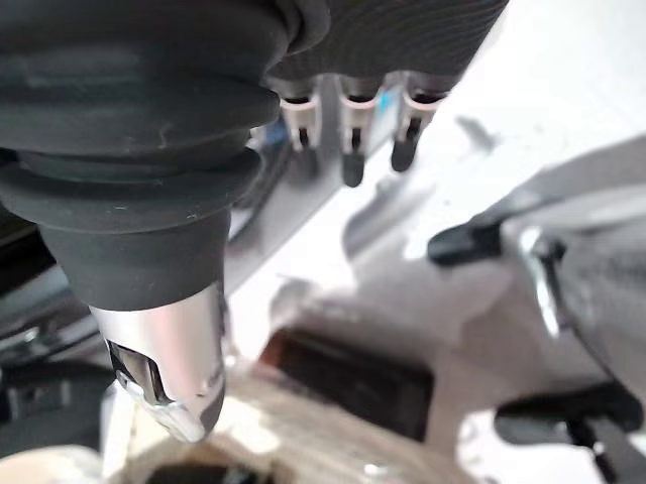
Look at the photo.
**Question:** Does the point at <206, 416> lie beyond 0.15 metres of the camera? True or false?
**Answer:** false

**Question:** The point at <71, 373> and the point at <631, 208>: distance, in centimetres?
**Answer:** About 46.1 centimetres apart.

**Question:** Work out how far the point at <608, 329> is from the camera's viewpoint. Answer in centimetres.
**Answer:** About 13.1 centimetres from the camera.

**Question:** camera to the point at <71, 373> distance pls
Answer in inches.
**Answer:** The point at <71, 373> sits about 13.1 inches away.

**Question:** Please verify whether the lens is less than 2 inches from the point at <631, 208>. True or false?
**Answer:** false

